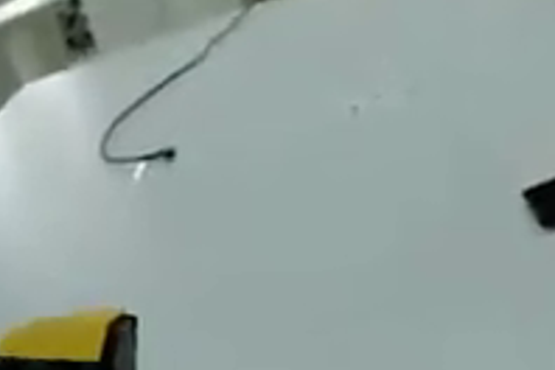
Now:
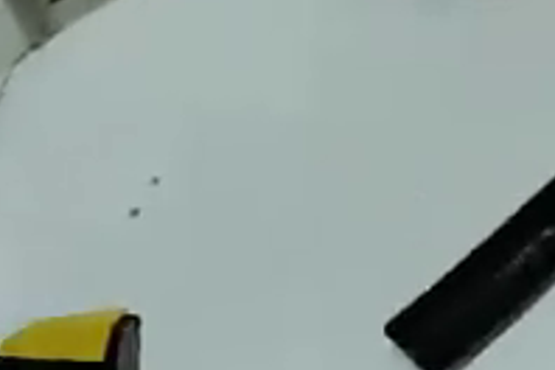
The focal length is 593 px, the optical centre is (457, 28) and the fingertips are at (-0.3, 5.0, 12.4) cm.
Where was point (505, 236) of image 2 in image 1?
out of view
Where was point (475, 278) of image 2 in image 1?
out of view
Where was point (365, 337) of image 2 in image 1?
[506, 199]
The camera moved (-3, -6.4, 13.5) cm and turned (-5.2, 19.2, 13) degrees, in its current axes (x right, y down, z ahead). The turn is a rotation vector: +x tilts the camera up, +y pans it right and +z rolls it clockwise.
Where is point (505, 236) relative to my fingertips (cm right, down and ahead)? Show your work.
Match in image 1: out of view, so can't triangulate
Depth by eye ≈ 28.1 cm
Right of the camera ≈ 2.4 cm
Down from the camera ≈ 10.3 cm
From the fingertips = (right, down, depth) - fingertips = (2.4, 10.3, 28.1) - (-0.3, 5.0, 12.4) = (2.7, 5.3, 15.7) cm
Between the fingers? no
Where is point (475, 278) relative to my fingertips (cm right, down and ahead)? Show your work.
Match in image 1: out of view, so can't triangulate
Depth by eye ≈ 26.6 cm
Right of the camera ≈ 0.8 cm
Down from the camera ≈ 12.0 cm
From the fingertips = (right, down, depth) - fingertips = (0.8, 12.0, 26.6) - (-0.3, 5.0, 12.4) = (1.1, 7.0, 14.2) cm
Between the fingers? no
